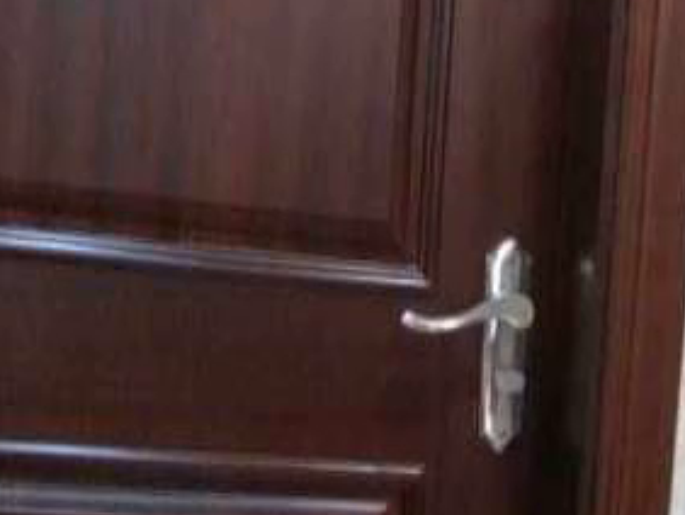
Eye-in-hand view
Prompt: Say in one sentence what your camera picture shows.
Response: A dark brown paneled door with a silver lever handle on a long backplate, next to its frame.

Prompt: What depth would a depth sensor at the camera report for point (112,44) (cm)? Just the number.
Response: 70.7

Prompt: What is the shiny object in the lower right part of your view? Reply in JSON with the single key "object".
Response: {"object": "door handle"}

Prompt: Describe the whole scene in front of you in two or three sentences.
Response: A glossy, dark reddish-brown door with raised panel molding fills most of the view. A silver lever handle on a tall plate is mounted toward the right, with the lever pointing left. The brown door frame runs down the right side, with a sliver of pale surface at the far right edge.

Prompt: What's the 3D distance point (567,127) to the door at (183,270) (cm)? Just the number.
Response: 35.2

